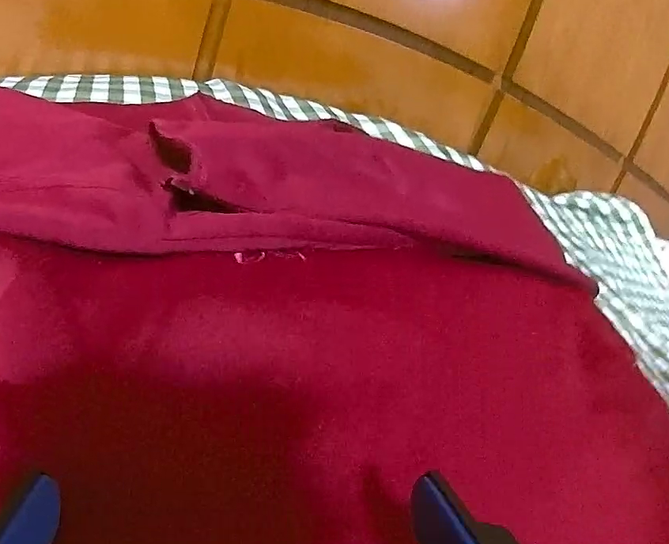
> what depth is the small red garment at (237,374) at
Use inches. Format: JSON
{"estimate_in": 6.0}
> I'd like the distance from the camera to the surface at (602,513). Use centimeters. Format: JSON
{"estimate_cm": 16.8}
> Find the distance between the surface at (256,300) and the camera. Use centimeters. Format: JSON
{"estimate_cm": 18.7}
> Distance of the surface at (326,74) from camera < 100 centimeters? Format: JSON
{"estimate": true}
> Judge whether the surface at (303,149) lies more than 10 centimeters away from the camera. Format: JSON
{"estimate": true}
